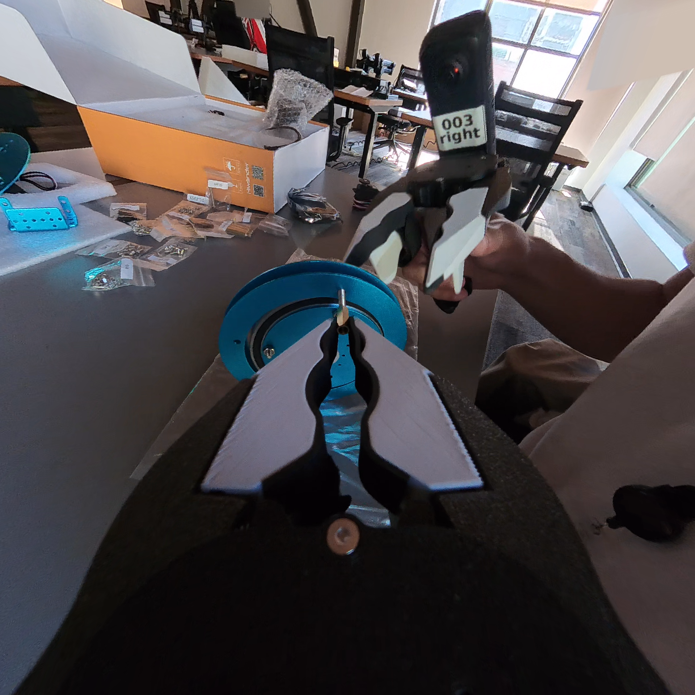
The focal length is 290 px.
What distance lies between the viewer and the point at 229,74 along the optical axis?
104.26 inches

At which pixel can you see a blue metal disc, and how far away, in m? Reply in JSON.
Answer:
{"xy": [297, 289], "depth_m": 0.155}

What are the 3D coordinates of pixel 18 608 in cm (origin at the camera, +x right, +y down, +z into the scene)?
(-14.9, 11.8, 13.2)

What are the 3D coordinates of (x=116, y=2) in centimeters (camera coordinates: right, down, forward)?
(-388.4, -580.1, 490.0)

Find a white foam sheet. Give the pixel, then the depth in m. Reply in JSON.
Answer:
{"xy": [41, 244], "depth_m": 0.308}

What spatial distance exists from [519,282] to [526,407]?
237 millimetres

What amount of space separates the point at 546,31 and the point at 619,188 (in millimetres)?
2534

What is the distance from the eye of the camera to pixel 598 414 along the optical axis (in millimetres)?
250

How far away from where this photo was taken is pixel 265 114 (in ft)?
1.883

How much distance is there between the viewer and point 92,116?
41.4 cm

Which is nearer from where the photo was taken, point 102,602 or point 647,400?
point 102,602

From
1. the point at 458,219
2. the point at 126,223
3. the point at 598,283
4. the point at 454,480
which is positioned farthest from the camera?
the point at 126,223

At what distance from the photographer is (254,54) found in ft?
7.281

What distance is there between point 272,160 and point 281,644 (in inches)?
19.25

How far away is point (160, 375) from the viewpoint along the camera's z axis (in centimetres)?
22.9

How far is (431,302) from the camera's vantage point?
0.370 meters

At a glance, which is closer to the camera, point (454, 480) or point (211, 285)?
point (454, 480)

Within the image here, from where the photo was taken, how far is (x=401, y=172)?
3708 millimetres

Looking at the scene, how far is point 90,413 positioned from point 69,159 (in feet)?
1.746

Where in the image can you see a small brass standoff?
(341, 314)
